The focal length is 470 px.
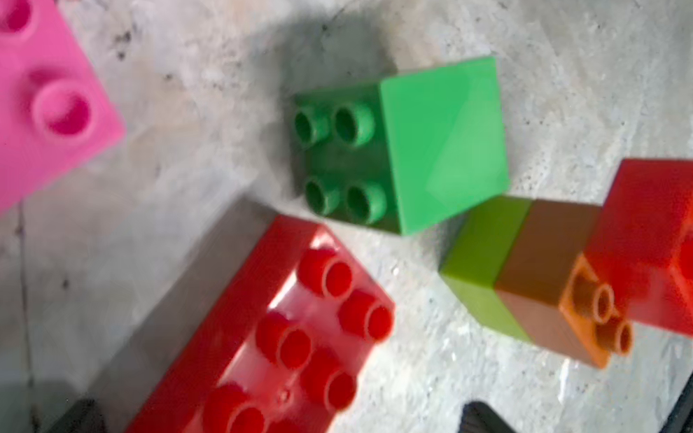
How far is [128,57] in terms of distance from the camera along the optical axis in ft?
0.308

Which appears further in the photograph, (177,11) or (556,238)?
(556,238)

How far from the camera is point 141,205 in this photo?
0.329 feet

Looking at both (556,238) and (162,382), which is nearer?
(162,382)

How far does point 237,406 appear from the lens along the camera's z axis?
9.5 cm

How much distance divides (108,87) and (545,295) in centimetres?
12.2

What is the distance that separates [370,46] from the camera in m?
0.136

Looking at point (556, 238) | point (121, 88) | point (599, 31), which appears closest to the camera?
point (121, 88)

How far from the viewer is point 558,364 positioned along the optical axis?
21.9 centimetres

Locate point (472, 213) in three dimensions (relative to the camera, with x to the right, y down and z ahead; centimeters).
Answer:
(4.2, -0.2, 17.1)

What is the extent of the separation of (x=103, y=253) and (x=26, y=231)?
0.052 ft

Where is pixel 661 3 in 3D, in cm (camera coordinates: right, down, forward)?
(15.9, -10.3, 25.4)

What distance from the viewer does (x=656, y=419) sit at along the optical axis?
28.4cm

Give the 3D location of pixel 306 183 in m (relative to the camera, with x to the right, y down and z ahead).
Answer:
(-0.011, -0.008, 0.120)

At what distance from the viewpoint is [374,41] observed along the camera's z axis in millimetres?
137

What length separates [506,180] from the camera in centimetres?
12.8

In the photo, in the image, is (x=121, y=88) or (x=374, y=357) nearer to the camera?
(x=121, y=88)

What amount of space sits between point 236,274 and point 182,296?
0.014 m

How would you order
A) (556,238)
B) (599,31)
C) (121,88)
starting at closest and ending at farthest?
(121,88)
(556,238)
(599,31)

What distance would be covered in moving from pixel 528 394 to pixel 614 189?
3.66 inches

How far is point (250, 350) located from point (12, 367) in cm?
4.7

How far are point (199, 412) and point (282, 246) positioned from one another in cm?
3.6

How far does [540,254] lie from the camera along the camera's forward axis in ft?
0.486
